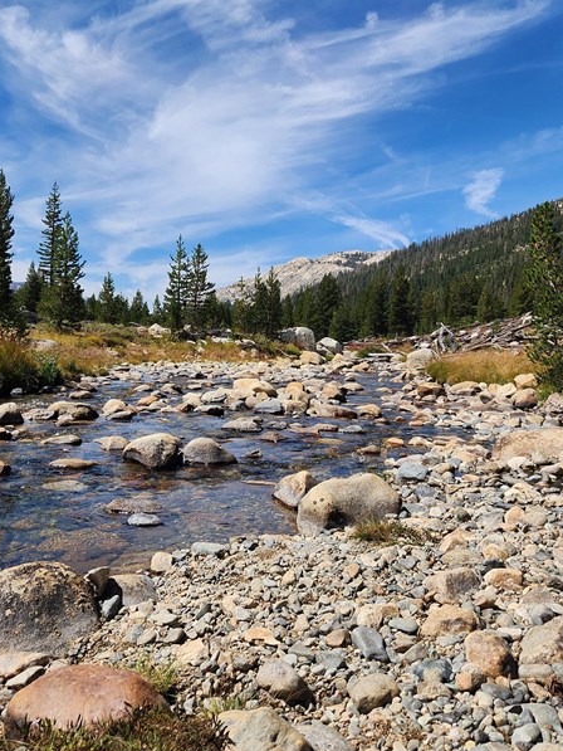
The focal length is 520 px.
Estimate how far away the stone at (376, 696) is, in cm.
368.2
